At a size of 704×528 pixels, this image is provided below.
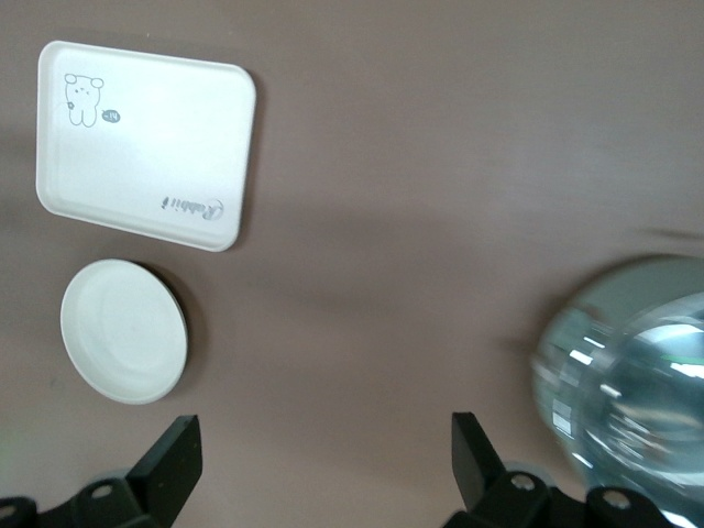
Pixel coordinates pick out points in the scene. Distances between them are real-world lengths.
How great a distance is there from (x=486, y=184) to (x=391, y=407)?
0.287m

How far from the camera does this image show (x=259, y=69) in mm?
494

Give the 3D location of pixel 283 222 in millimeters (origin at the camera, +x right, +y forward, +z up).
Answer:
(-87, 518, 52)

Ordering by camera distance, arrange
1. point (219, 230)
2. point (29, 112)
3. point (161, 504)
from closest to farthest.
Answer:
point (161, 504) < point (219, 230) < point (29, 112)

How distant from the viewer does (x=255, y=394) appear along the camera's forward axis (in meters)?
0.568

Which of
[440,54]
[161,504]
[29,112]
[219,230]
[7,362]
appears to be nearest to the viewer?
[161,504]

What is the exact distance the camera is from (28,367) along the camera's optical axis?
2.182ft

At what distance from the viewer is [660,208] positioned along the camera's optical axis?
0.415 m

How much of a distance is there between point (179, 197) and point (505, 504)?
21.10 inches

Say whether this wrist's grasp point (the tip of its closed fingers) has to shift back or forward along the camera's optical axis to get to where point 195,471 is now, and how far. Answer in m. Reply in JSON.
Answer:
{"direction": "back", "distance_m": 0.018}

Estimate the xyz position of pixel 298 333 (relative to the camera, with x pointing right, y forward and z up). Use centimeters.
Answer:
(-7.1, 53.8, -8.6)

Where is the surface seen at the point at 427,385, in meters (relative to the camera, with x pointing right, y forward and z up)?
(0.086, 0.506, -0.143)

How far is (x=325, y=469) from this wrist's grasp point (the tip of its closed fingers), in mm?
449

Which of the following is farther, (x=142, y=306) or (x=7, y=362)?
(x=7, y=362)

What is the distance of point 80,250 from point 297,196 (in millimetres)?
340

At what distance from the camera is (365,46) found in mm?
460

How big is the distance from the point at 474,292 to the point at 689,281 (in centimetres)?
19.8

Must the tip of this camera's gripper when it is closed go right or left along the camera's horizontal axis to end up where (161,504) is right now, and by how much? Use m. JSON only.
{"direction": "left", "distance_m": 0.044}

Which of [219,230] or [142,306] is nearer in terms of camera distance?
[219,230]

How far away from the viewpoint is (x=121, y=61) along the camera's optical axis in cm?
53.4

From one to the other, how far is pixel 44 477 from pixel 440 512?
64.5 centimetres

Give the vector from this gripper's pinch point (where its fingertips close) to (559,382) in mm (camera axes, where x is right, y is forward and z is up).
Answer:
(203, 233, -50)

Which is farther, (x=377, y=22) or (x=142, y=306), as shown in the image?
(x=142, y=306)

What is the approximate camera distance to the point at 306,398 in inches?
21.66

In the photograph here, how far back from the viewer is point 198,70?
51.1 cm

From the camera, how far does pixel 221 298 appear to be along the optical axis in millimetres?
557

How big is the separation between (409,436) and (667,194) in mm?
383
